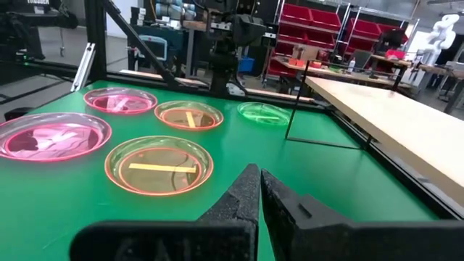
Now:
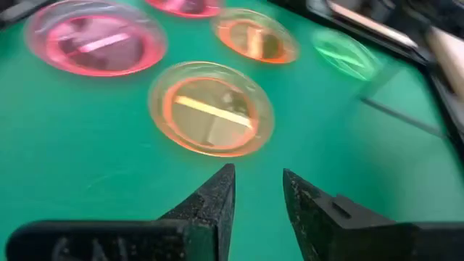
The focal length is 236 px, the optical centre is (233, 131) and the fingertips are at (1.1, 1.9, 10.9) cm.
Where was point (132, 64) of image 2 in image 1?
[84, 149]
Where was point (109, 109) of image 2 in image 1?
[65, 183]
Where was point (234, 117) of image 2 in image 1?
[181, 168]
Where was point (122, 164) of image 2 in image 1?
[81, 221]
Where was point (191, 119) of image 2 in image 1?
[143, 177]
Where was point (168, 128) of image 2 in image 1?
[124, 187]
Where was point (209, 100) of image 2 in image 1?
[156, 161]
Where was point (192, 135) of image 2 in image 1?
[146, 188]
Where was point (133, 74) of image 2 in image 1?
[86, 156]
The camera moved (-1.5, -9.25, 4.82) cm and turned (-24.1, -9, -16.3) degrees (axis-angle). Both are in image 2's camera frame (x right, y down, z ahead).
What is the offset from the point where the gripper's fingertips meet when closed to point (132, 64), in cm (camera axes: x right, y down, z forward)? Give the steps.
Match in image 1: (84, 149)
Lens distortion: small
Without the rotation = (84, 149) rotated by (24.1, 9, 16.3) degrees = (136, 11)
Parallax in y = 11 - 64 = -53 px
Pixels from centre = 11 - 131 = -120 px
Depth = (focal length · move down - pixels from centre · move ahead) / parallax = (236 · (-9.25) - (-120) · 4.82) / (-53) = (-2183 - (-578.4)) / (-53) = -1604.6 / (-53) = 30.3 cm
Right of the camera ≈ -13.1 cm
Down from the camera ≈ -8.8 cm
Offset = (right, down, depth) - fingertips = (-13.1, -8.8, 30.3) - (1.1, 1.9, 10.9) = (-14.2, -10.7, 19.4) cm
Would the fingertips close on that exact spot? no
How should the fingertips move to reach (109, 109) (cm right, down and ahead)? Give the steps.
Match in image 1: (65, 183)
Lens distortion: small
Without the rotation = (65, 183) rotated by (24.1, 9, 16.3) degrees = (117, 41)
Parallax in y = 41 - 109 = -68 px
Pixels from centre = 41 - 131 = -90 px
Depth = (focal length · move down - pixels from centre · move ahead) / parallax = (236 · (-9.25) - (-90) · 4.82) / (-68) = (-2183 - (-433.8)) / (-68) = -1749.2 / (-68) = 25.7 cm
Right of the camera ≈ -13.7 cm
Down from the camera ≈ -2.5 cm
Offset = (right, down, depth) - fingertips = (-13.7, -2.5, 25.7) - (1.1, 1.9, 10.9) = (-14.8, -4.4, 14.8) cm
Would the fingertips close on that exact spot? no
